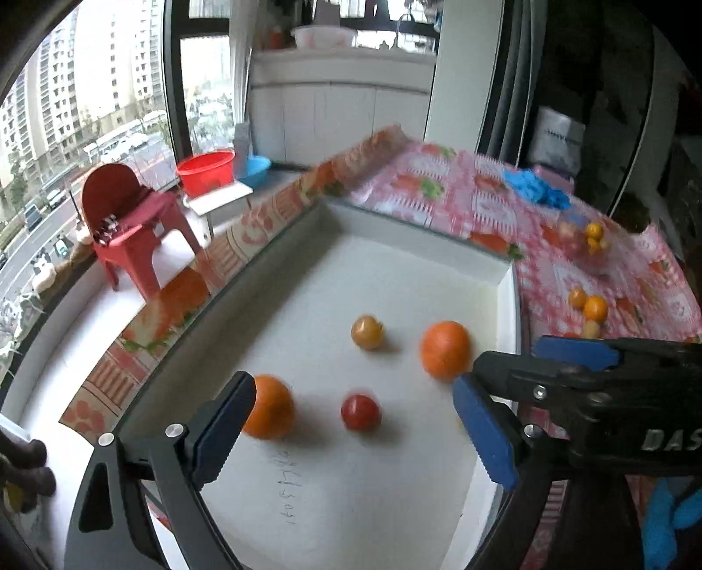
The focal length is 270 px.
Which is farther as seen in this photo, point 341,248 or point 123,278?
point 123,278

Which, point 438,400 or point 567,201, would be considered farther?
point 567,201

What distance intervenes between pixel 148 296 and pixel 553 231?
1210 millimetres

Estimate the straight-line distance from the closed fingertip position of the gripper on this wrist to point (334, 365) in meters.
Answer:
0.051

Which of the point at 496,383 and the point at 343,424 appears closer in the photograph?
the point at 496,383

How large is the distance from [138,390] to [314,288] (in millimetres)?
158

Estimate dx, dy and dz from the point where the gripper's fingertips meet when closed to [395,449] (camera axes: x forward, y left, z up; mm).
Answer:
(13, -25, -55)

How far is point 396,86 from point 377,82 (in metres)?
0.099

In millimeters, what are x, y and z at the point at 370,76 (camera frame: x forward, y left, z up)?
(1041, -88, 1153)

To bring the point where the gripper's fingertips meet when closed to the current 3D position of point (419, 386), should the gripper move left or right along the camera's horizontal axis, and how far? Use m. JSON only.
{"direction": "right", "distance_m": 0.044}

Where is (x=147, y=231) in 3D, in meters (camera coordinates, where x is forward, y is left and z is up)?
(0.735, 0.735, 0.243)

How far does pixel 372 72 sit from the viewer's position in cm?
102.3

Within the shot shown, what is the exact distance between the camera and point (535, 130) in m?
0.894

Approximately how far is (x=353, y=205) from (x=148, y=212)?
94.4 centimetres

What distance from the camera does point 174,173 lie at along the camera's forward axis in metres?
1.268

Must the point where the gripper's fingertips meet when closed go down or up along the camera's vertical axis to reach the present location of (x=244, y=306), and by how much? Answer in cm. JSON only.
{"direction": "up", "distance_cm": 2.9}

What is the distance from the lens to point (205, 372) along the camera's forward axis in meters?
0.165

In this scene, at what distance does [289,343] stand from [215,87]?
76.34 inches

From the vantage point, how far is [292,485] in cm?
12.4

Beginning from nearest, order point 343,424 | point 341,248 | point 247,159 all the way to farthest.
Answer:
point 343,424 < point 341,248 < point 247,159

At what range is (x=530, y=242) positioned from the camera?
31.6 centimetres

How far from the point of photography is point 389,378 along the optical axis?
6.92 inches

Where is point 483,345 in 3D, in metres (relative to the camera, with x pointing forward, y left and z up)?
(0.198, -0.104, -0.036)

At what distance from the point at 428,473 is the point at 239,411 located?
0.115 m

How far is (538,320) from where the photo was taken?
0.728 feet

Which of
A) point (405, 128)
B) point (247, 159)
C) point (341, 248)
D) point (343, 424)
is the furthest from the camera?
point (247, 159)

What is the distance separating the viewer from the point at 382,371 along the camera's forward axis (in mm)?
179
